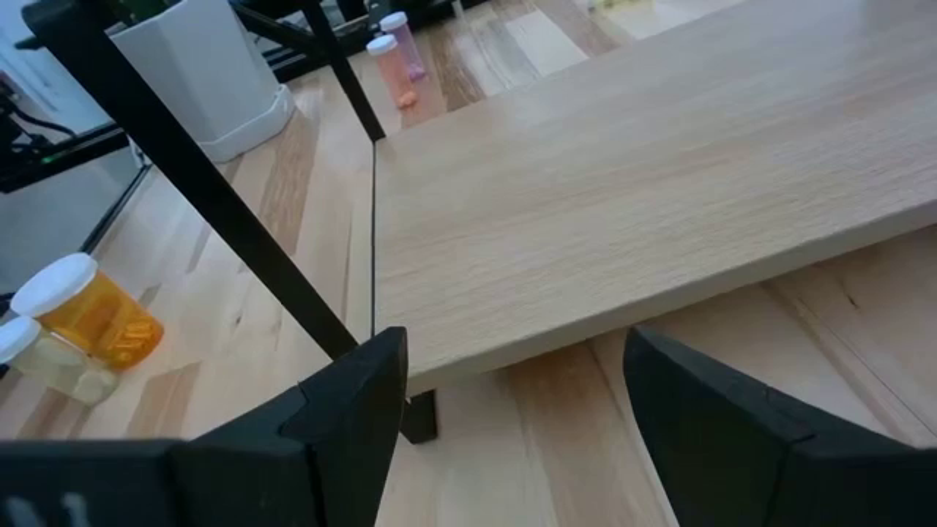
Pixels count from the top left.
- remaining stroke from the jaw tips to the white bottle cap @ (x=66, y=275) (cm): 15.9
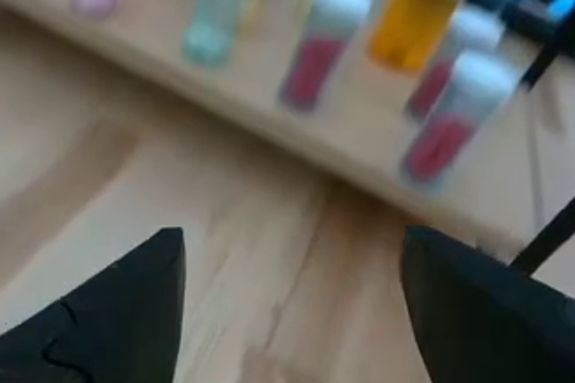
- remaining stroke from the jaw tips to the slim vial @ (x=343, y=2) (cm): 16.6
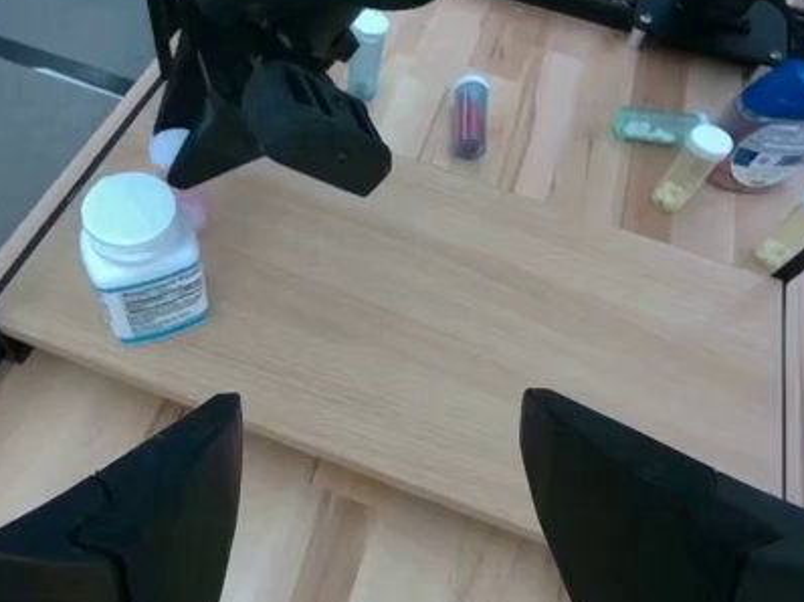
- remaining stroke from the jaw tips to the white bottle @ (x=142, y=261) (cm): 16.7
